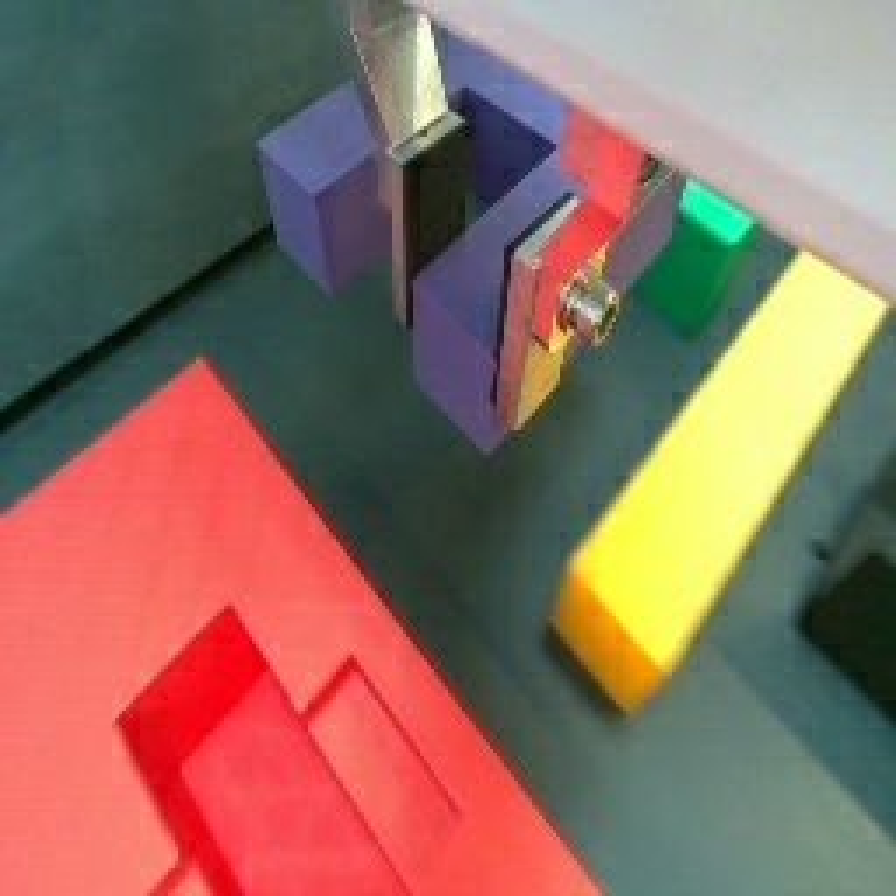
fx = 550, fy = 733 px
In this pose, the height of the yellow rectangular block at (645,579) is four centimetres.
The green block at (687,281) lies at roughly twenty-six centimetres from the camera.
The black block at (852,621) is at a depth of nineteen centimetres.
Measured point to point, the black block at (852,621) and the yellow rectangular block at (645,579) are eight centimetres apart.
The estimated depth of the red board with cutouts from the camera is sixteen centimetres.
